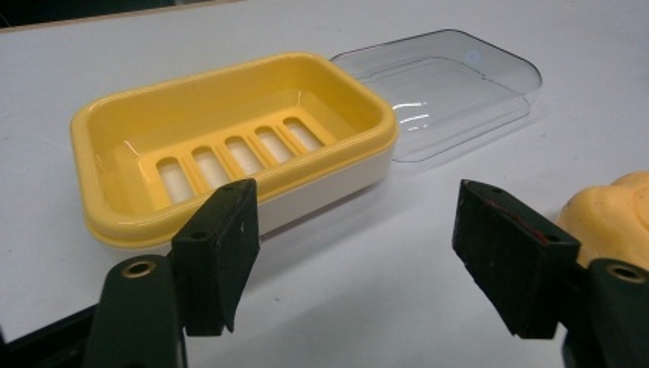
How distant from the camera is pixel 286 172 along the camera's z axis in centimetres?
12.4

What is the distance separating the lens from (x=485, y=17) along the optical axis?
13.94 inches

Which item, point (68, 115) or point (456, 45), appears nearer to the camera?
point (68, 115)

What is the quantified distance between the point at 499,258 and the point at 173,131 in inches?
6.25

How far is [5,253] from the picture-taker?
136 mm

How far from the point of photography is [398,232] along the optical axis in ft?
0.490

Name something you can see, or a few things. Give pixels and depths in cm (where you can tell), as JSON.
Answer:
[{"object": "clear lid", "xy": [444, 88]}, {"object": "yellow soap dish", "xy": [230, 138], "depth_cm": 18.0}]

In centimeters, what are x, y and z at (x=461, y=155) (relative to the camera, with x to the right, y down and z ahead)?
(7.7, -1.7, 18.8)

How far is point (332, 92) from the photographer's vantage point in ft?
0.593

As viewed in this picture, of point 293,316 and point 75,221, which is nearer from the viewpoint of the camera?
point 293,316

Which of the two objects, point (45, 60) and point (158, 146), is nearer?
point (158, 146)

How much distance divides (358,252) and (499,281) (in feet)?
0.231

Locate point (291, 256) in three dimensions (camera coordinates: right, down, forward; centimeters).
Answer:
(-1.4, 3.0, 13.9)

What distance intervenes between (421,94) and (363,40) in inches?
3.89

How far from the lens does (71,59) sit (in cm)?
25.9

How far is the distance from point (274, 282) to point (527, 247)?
0.092m

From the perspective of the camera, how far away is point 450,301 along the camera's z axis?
0.416ft

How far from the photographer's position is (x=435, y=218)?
0.155 metres
